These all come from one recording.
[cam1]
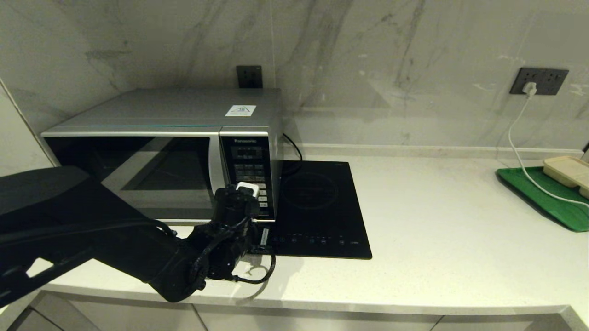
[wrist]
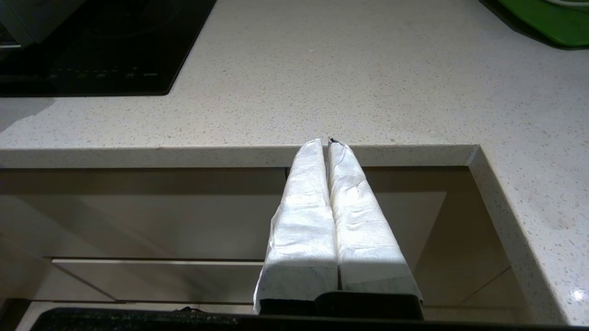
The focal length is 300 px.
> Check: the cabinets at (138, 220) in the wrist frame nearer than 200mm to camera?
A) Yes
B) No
B
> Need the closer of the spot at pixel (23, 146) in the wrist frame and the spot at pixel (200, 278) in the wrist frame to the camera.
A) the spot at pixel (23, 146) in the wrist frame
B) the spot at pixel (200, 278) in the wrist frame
A
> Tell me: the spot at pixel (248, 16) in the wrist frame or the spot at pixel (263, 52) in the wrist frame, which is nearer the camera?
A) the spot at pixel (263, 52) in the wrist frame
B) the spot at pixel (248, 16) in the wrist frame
A
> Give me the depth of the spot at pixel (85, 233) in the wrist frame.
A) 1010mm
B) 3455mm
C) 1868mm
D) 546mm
D
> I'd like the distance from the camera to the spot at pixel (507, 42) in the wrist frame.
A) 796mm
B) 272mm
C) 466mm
C
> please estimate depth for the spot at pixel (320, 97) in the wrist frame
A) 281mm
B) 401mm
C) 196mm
B
